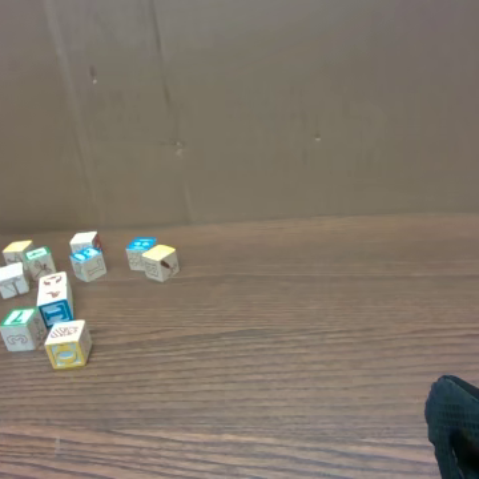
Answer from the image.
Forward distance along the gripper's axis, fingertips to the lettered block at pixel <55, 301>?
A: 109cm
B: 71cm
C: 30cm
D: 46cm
C: 30cm
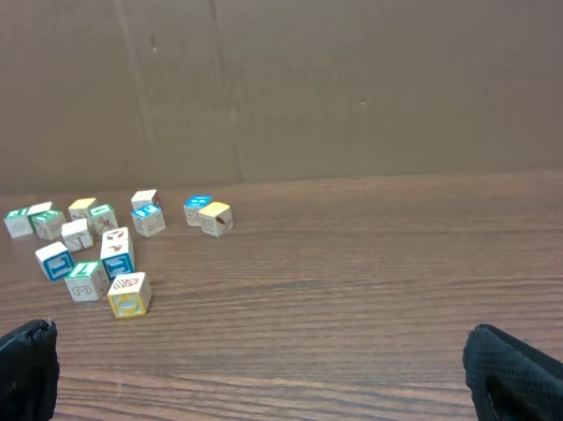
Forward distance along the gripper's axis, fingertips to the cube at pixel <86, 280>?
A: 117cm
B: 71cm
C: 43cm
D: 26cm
D: 26cm
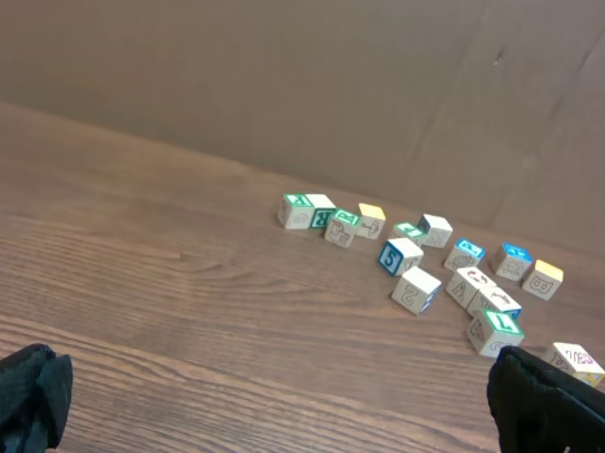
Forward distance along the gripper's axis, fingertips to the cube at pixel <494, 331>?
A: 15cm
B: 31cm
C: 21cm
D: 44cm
C: 21cm
